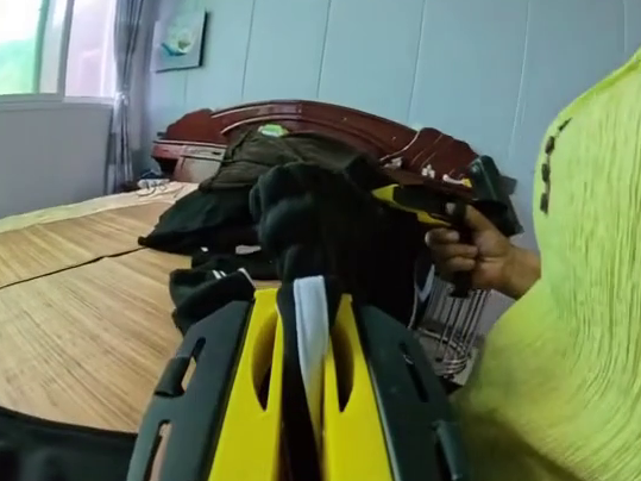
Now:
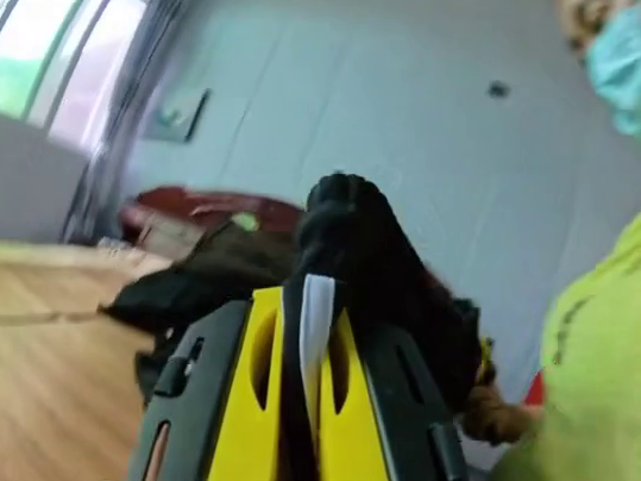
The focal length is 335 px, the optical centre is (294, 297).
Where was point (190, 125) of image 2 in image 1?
[200, 50]
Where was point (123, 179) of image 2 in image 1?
[148, 117]
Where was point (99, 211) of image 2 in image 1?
[134, 153]
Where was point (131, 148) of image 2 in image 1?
[148, 86]
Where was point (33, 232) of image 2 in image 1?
[75, 190]
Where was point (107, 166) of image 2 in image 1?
[130, 109]
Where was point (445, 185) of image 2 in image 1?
[472, 58]
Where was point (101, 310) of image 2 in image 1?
[141, 242]
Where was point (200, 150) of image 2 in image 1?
[215, 71]
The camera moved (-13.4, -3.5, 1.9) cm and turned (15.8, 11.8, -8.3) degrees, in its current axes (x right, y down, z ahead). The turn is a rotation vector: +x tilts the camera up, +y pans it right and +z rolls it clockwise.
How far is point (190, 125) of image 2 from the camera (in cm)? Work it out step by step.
Same point in image 1: (200, 50)
Lens distortion: too large to triangulate
Depth by eye ≈ 243.5 cm
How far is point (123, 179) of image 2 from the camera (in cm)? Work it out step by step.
Same point in image 1: (148, 117)
Lens distortion: too large to triangulate
Depth by eye ≈ 266.4 cm
